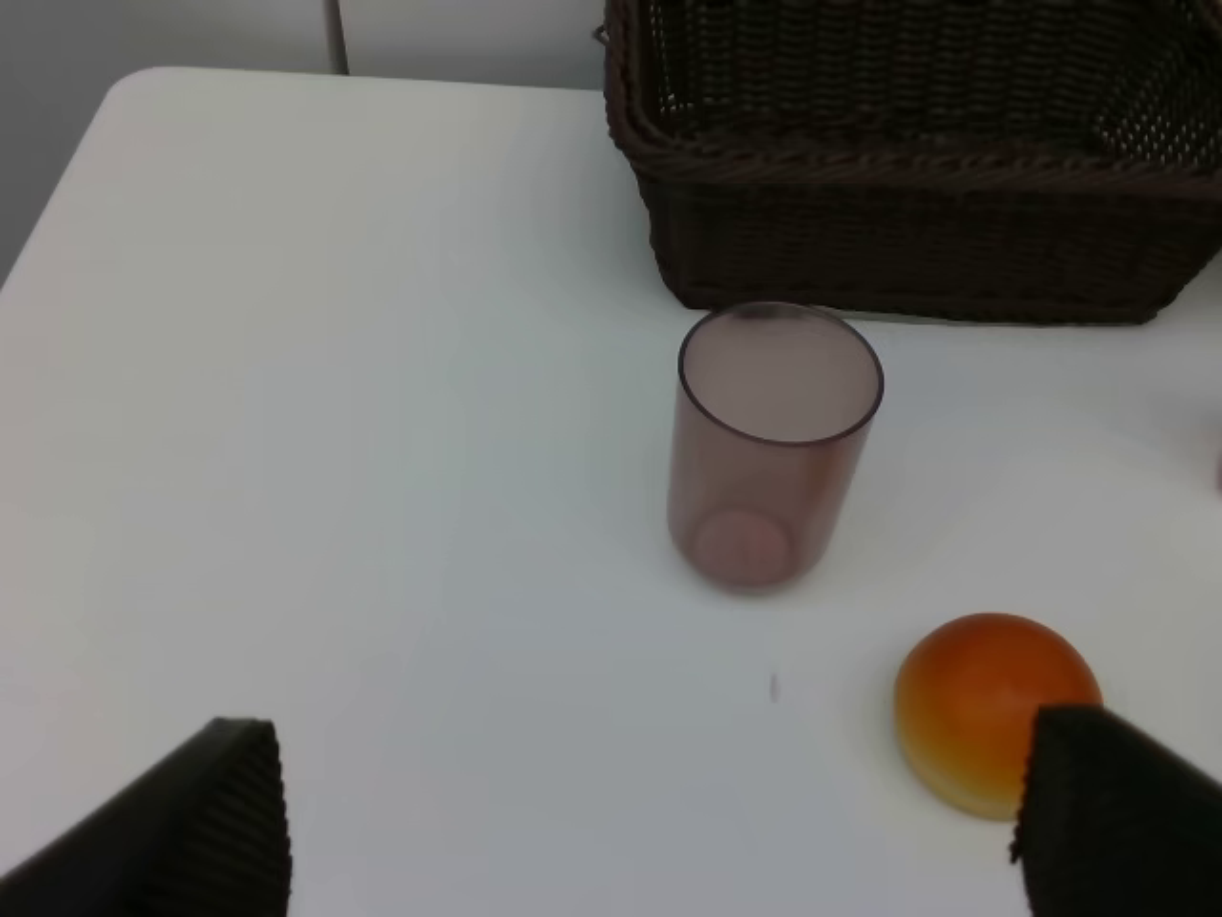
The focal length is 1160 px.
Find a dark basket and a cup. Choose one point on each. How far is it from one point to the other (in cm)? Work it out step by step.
Dark basket: pixel (974, 161), depth ≈ 47.0 cm
Cup: pixel (778, 400), depth ≈ 44.0 cm
Gap in the image plane ≈ 12.8 cm
Depth gap = 47.0 - 44.0 = 3.0 cm
Total distance = √(gap in the image plane² + depth gap²) = √(12.8² + 3.0²) = 13.1 cm
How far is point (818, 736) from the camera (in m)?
0.420
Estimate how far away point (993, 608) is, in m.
0.460
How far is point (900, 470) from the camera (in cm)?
50.4
